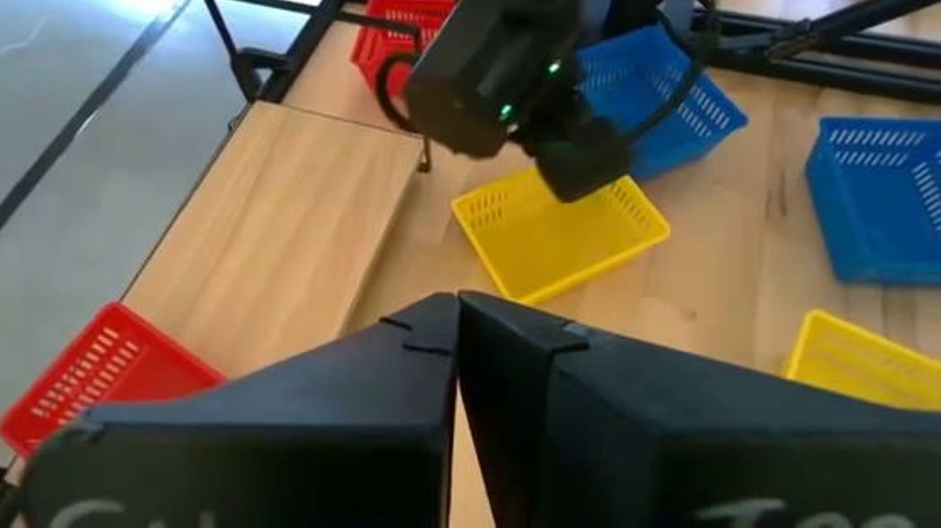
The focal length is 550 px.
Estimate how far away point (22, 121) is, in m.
1.957
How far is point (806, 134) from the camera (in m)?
0.566
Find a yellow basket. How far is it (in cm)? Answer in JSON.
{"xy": [547, 242], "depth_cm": 52.3}
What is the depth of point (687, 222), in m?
0.526
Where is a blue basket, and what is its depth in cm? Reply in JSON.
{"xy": [875, 156], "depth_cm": 52.5}
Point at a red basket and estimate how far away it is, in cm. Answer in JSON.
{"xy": [122, 364], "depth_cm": 43.4}
